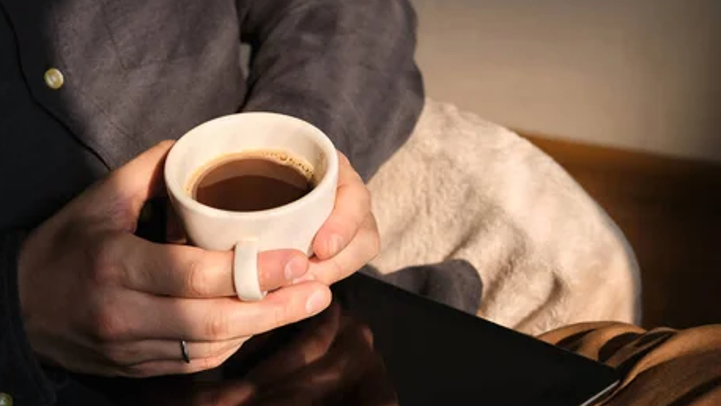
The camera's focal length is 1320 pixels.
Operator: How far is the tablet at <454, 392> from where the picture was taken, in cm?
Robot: 67.5 cm
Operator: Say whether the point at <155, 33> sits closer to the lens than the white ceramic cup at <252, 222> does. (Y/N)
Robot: N
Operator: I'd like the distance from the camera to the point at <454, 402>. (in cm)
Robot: 66.9 cm
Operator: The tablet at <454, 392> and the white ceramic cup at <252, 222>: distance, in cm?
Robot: 16.0 cm
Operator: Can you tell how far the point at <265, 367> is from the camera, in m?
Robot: 0.686 m
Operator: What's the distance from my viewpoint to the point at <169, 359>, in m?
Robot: 0.665 m
